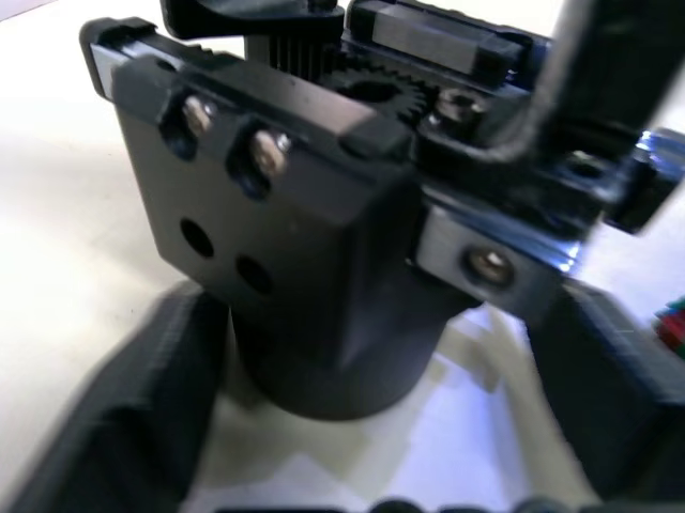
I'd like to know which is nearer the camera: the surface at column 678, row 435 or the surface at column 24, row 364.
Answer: surface at column 678, row 435
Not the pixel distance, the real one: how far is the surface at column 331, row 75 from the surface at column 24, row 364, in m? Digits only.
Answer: 0.086
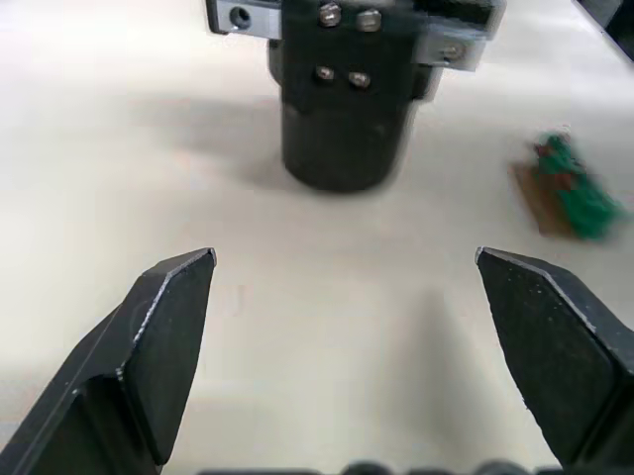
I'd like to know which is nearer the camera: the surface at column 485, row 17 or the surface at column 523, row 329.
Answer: surface at column 523, row 329
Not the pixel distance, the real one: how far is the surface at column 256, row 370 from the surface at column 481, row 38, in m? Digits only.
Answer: 0.110
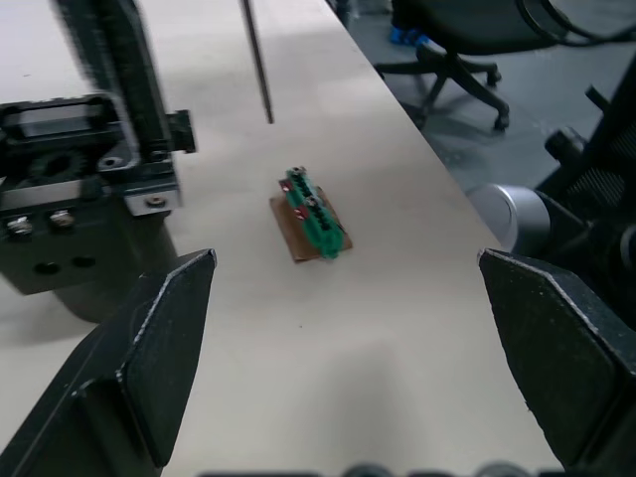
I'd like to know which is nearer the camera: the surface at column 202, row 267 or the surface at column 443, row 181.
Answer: surface at column 202, row 267
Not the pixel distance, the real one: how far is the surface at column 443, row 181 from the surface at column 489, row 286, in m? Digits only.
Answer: 0.128
